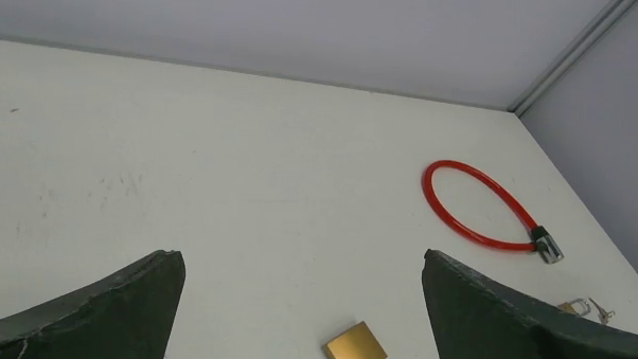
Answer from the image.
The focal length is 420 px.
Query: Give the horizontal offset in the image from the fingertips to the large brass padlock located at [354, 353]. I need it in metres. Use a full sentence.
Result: I need to move sideways to line up with the large brass padlock located at [354, 353], and the move is 0.055 metres right.
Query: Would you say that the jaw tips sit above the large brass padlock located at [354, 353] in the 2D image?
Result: Yes.
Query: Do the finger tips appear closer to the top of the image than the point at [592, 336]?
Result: Yes.
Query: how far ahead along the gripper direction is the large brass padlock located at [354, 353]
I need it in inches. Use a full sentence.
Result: Only counting the approach direction, the large brass padlock located at [354, 353] is forward of the fingertip plane by 3.0 inches.
